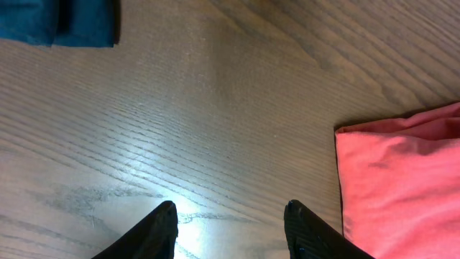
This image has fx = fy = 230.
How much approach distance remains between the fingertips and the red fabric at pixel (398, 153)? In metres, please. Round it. around 0.15 metres
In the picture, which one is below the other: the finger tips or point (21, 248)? point (21, 248)
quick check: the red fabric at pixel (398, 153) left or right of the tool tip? right
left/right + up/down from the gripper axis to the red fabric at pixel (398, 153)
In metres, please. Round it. right: 0.19 metres / down: 0.06 metres
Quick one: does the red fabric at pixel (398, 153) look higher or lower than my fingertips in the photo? higher
